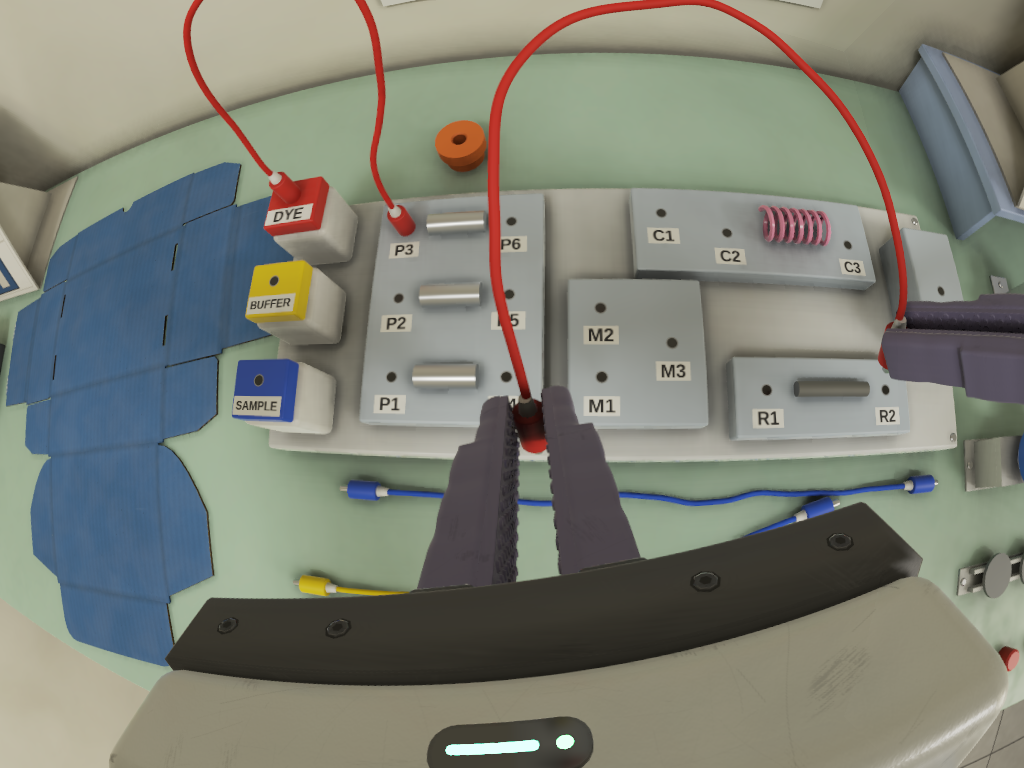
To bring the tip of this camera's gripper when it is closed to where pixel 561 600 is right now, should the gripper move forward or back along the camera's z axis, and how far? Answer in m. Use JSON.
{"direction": "back", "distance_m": 0.138}

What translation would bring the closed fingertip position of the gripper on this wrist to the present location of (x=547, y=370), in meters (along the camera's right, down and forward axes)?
(0.016, -0.023, 0.114)

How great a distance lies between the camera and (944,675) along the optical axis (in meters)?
0.034

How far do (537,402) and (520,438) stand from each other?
0.060 feet

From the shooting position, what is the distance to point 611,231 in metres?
0.336

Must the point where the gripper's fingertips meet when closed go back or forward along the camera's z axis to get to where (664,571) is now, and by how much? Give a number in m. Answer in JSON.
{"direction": "back", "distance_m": 0.137}

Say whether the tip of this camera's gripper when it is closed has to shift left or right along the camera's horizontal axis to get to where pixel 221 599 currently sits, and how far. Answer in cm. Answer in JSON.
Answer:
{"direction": "left", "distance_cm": 6.6}

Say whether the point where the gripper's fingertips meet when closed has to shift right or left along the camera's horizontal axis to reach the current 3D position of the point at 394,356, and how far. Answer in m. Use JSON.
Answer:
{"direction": "left", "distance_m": 0.085}

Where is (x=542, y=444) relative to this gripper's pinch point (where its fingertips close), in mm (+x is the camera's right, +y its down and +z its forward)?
(6, 12, 4)

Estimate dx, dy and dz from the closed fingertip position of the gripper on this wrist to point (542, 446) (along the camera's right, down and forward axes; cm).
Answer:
(0.6, 1.3, 0.5)

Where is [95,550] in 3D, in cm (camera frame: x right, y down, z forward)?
(-44.8, 17.9, 37.3)

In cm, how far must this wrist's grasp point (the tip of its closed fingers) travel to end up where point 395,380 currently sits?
13.7

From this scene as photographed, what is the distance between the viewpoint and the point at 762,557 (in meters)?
0.067

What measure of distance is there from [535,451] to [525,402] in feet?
0.095

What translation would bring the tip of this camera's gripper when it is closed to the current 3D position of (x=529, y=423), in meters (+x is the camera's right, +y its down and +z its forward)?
(-0.001, 0.002, -0.009)

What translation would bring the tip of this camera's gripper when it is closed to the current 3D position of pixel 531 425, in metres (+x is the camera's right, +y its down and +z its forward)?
(0.000, 0.003, -0.008)

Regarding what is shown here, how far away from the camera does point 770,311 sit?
31.0 cm

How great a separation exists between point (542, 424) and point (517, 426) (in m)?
0.010

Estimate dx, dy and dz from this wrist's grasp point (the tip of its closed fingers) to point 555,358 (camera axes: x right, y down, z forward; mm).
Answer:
(21, -31, 115)

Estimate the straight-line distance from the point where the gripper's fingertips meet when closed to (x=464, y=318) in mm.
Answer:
129
